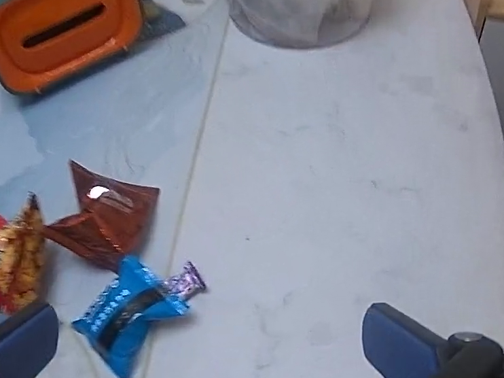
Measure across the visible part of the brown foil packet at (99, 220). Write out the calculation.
True size ≈ 7.4 cm
Edges: (84, 260), (115, 180)
Apparent size = sqrt((115 - 84)^2 + (260 - 180)^2) = 86 px
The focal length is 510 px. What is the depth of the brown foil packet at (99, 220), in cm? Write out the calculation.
Distance = focal length * true size / apparent size = 510 * 7.4 / 86 = 43.9 cm
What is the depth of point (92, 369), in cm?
38.9
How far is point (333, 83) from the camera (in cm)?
53.6
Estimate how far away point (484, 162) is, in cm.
45.2
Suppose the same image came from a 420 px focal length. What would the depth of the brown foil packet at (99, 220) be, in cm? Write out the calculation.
Distance = focal length * true size / apparent size = 420 * 7.4 / 86 = 36.1 cm
